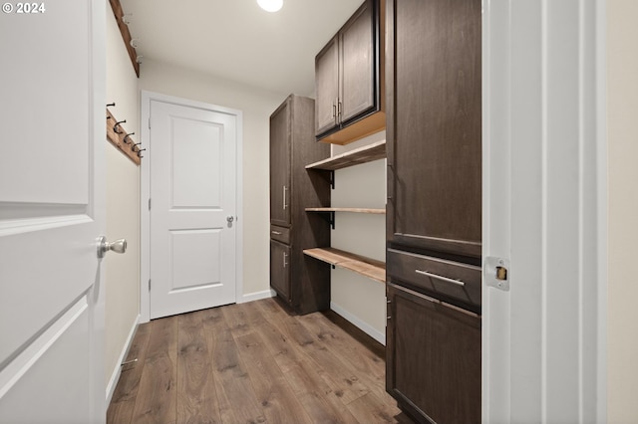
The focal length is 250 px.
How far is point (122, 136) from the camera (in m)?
1.637
